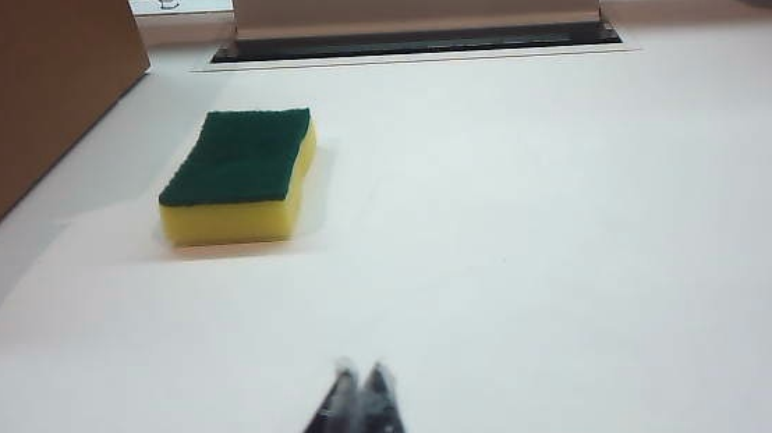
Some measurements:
Query: distance left right from fingers to the sponge?
Result: The left/right gap between the gripper fingers and the sponge measures 98 millimetres to the left.
Query: What is the remaining forward travel for the fingers to reach the box near 59,52?
Result: Measured along the approach axis, the fingertips are short of the box near 59,52 by 338 millimetres.
Query: Distance of the sponge from the lens?
Result: Relative to the camera, the sponge sits at a depth of 346 millimetres.
Query: Looking at the image, how far left or right of the fingertips is the box near 59,52?
Result: Measured sideways from the fingers, the position of the box near 59,52 is 252 millimetres to the left.
